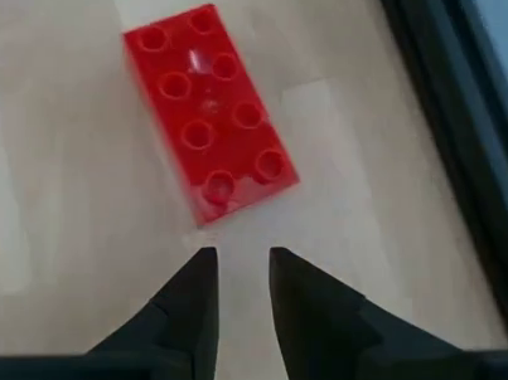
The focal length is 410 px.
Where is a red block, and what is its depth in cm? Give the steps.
Pixel: (208, 107)
Edges: (168, 17), (249, 204)
Size in pixels = √((249 − 168)² + (204 − 17)²) = 204 px
Physical size ≈ 6.4 cm
Depth = focal length × physical size ÷ size in pixels = 410 × 6.4 ÷ 204 = 12.9 cm
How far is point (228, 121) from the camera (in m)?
0.124
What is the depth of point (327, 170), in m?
0.145
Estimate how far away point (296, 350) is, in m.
0.091
